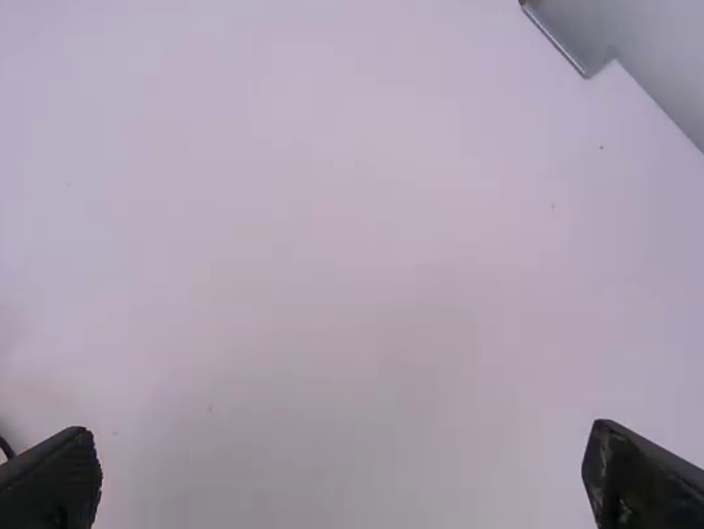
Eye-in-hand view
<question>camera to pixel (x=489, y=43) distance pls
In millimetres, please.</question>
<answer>Around 293mm.</answer>
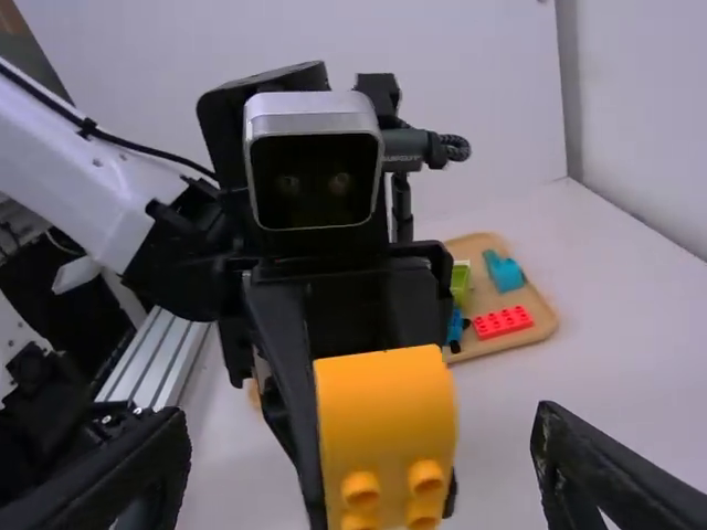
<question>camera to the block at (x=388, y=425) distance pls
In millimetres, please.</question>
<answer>Around 96mm.</answer>
